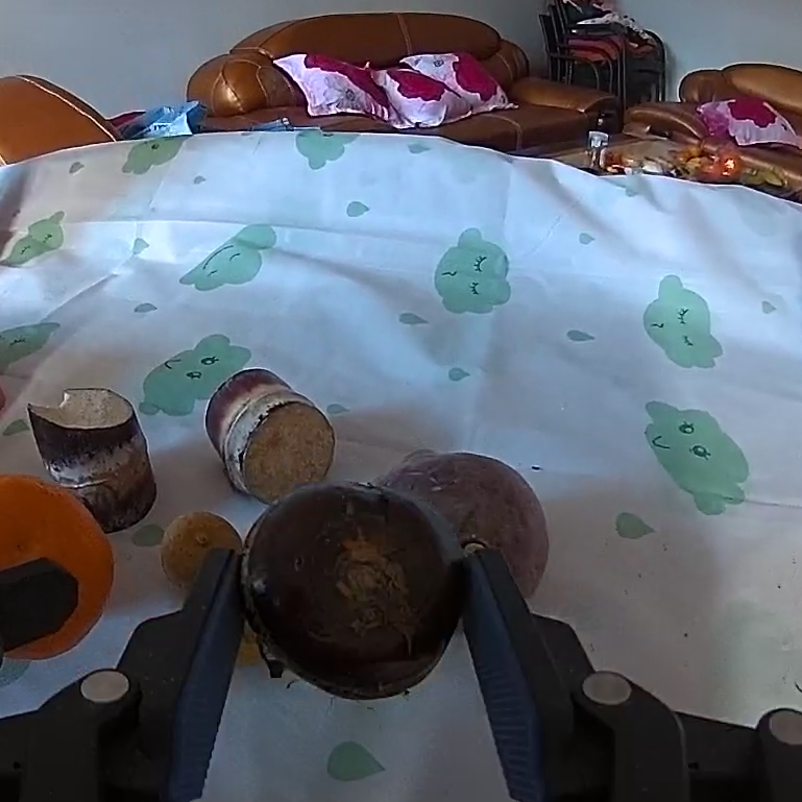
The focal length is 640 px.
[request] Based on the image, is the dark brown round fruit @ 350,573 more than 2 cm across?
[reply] yes
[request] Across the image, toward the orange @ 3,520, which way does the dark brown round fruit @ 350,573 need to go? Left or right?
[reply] left
